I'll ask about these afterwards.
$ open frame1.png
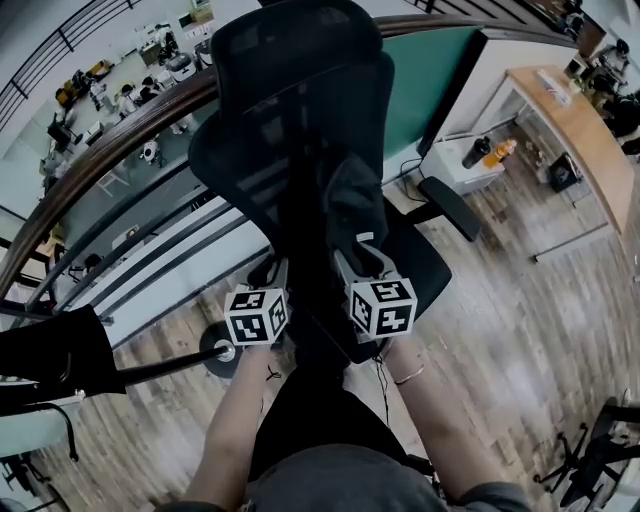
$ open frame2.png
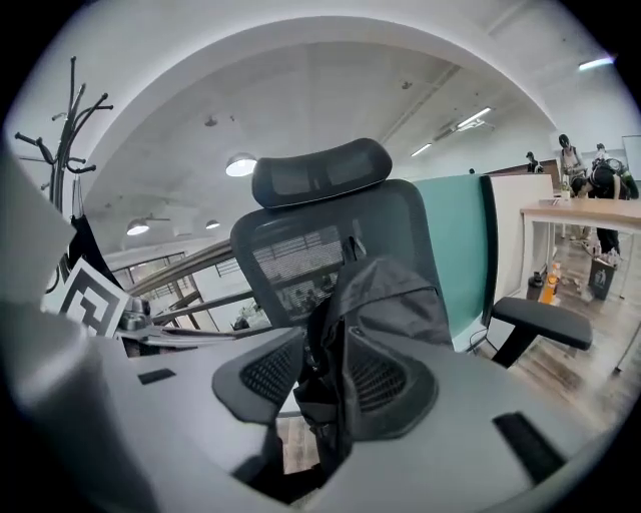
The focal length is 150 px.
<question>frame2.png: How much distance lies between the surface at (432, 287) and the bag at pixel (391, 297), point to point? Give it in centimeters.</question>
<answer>The actual distance between the surface at (432, 287) and the bag at pixel (391, 297) is close to 7.3 cm.</answer>
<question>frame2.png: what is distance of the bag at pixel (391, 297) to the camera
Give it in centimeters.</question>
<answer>The distance from the camera to the bag at pixel (391, 297) is 24.3 cm.</answer>
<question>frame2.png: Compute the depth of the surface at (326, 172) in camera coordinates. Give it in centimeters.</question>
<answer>The range from the camera to the surface at (326, 172) is 36.7 cm.</answer>
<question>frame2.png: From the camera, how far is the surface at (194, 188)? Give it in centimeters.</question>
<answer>The surface at (194, 188) appears at a camera distance of 316.4 cm.</answer>
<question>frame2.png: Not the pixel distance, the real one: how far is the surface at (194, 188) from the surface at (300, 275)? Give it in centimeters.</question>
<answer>As the crow flies, the surface at (194, 188) to the surface at (300, 275) is 482.9 cm.</answer>
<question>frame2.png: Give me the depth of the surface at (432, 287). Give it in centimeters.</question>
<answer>The surface at (432, 287) sits 22.1 cm from the camera.</answer>
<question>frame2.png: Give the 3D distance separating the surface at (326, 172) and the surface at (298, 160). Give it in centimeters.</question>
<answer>A straight line from the surface at (326, 172) to the surface at (298, 160) would be 8.1 cm long.</answer>
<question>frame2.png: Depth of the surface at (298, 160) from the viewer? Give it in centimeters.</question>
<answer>The camera's distance to the surface at (298, 160) comes out to 36.3 cm.</answer>
